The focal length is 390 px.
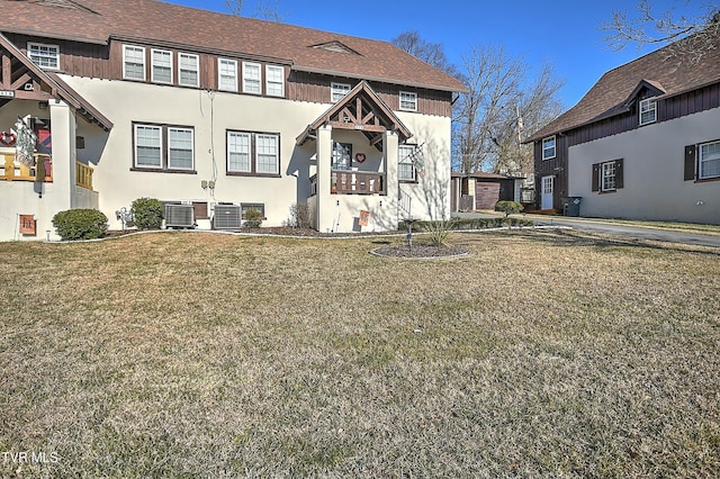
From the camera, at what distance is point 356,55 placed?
17.8 metres

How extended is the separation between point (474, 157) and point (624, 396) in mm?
37570

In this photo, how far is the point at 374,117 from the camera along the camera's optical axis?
46.7 ft

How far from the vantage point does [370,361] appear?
3.33 meters

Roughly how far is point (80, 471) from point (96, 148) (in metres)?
14.1

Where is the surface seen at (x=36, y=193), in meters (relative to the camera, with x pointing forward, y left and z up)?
(10.73, 8.82, 1.24)

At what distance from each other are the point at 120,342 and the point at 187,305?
4.08 feet

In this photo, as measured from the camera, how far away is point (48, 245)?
9.41 metres

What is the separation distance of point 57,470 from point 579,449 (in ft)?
9.07

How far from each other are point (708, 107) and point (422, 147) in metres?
11.2

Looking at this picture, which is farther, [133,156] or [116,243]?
[133,156]

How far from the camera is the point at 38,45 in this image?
12633 millimetres

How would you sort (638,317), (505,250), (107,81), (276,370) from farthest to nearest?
(107,81) → (505,250) → (638,317) → (276,370)

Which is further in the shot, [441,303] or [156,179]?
[156,179]

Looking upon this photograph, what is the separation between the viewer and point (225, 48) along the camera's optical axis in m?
14.6

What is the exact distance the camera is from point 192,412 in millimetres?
2564

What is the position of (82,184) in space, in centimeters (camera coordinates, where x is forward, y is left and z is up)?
(1207, 851, 167)

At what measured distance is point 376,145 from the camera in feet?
54.1

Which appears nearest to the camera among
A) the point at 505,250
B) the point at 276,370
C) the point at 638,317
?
the point at 276,370

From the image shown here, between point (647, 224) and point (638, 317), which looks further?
point (647, 224)

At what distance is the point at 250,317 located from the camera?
178 inches

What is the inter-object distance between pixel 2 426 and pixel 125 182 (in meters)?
12.9

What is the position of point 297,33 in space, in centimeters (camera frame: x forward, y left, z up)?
(1822, 289, 956)
